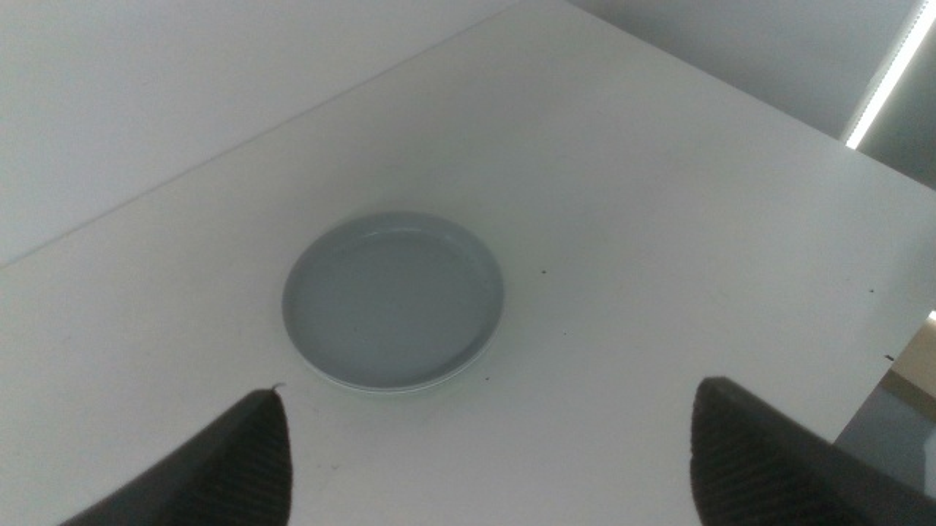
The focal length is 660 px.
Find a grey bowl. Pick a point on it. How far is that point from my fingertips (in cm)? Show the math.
Where the fingertips would meet: pixel (489, 435), depth ≈ 11.9 cm
Grey bowl: pixel (395, 284), depth ≈ 60.4 cm
Ahead = object depth - fingertip depth = 60.4 - 11.9 = 48.5 cm
Right of the fingertips ≈ -6.9 cm
Down from the fingertips ≈ -1.2 cm
Total distance = √(ahead² + right² + down²) = √(48.5² + (-6.9)² + (-1.2)²) = 49.0 cm
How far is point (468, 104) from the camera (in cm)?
77.4
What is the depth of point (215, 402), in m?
0.525
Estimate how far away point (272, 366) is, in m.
0.547
